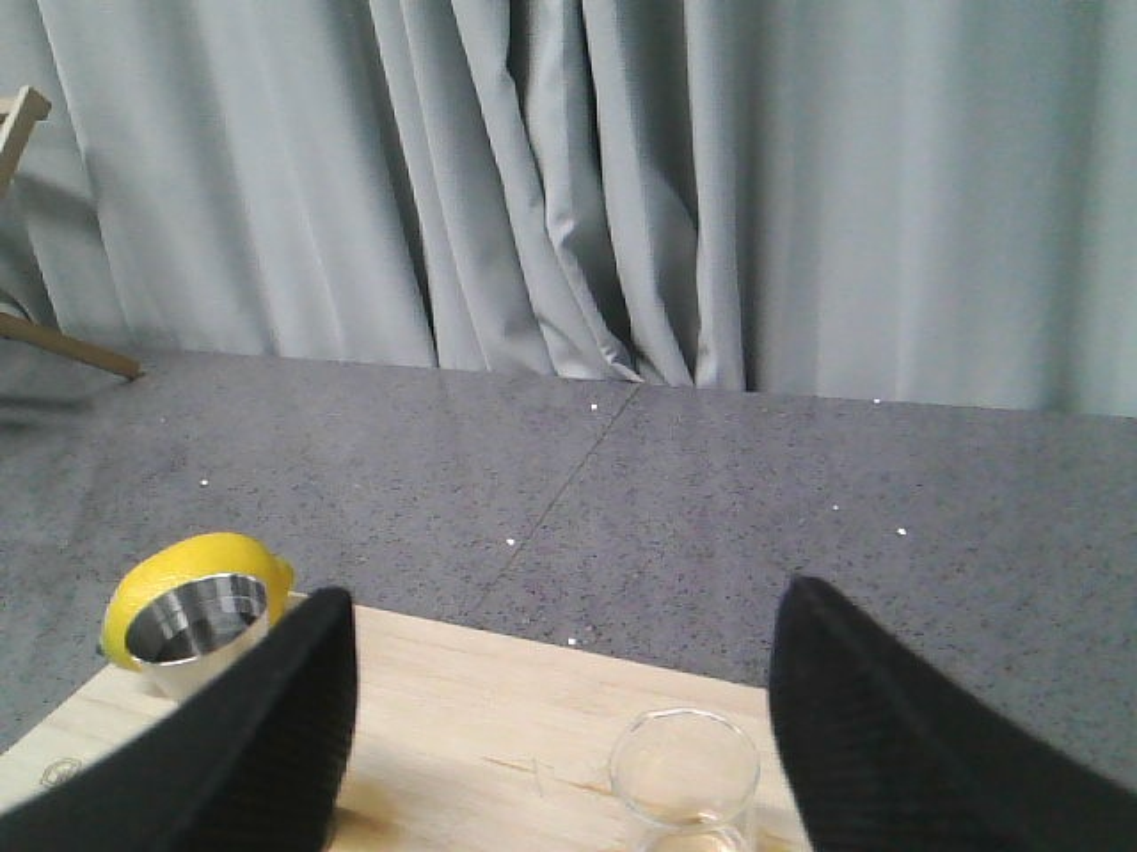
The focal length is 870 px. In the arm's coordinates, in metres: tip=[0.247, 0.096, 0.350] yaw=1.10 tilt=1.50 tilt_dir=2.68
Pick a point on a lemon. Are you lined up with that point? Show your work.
Lemon: at (206, 554)
Where the gripper would land if lowered vertically: below the image
Error right in the image ≈ -0.202 m
Error up in the image ≈ 0.269 m
Image right, in the arm's axes = (cos(yaw), sin(yaw)) = (cos(1.10), sin(1.10)) = (0.454, 0.891)
Image up, in the arm's axes = (-sin(yaw), cos(yaw)) = (-0.891, 0.454)
Move = error right × image right + error up × image up = -0.202 × (0.454, 0.891) + 0.269 × (-0.891, 0.454) = (-0.331, -0.058) m
Goal = tip + move = (0.247, 0.096) + (-0.331, -0.058) = (-0.084, 0.038) m
Distance to move = √((-0.331)² + (-0.058)²) = 0.336 m
Lined up (within 0.02 m)? 0.336 ≥ 0.02, so no
